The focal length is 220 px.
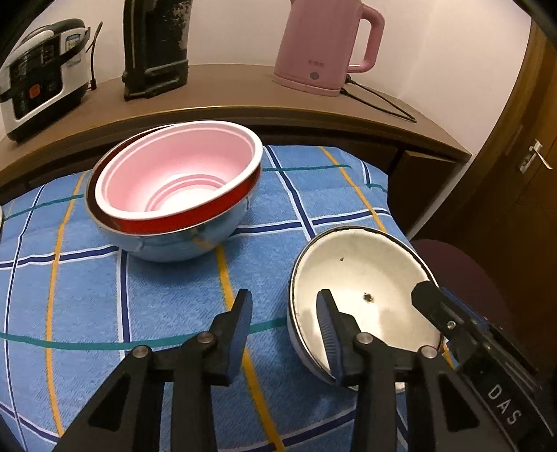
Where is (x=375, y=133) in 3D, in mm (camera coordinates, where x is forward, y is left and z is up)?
(334, -165, 163)

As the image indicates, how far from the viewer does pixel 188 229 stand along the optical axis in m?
0.101

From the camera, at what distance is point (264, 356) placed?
0.395 feet

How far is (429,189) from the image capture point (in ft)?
1.788

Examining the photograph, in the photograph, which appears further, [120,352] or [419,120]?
[419,120]

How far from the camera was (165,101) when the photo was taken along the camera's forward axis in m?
0.240

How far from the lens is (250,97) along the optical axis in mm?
277

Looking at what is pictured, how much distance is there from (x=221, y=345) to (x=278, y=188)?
168 mm

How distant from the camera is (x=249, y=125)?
10.62 inches

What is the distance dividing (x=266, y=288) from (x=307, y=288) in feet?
0.112

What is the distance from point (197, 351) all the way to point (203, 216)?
61mm

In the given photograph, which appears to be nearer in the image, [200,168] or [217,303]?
[217,303]

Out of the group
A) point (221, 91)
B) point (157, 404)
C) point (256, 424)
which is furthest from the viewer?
point (221, 91)

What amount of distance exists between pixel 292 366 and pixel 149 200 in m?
0.165

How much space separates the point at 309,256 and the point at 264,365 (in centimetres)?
7.4

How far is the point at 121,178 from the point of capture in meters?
0.133

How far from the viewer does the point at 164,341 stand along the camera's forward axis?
0.370 feet

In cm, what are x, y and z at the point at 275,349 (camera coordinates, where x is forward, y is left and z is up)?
(12.5, 0.2, -7.8)

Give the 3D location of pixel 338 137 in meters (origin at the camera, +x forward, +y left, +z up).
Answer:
(0.330, -0.096, 0.145)

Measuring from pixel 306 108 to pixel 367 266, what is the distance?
0.233m

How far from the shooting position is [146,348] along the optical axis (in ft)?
0.218

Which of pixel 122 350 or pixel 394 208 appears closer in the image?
pixel 122 350

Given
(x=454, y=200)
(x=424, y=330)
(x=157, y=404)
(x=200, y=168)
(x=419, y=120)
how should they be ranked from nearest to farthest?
(x=157, y=404)
(x=424, y=330)
(x=200, y=168)
(x=419, y=120)
(x=454, y=200)
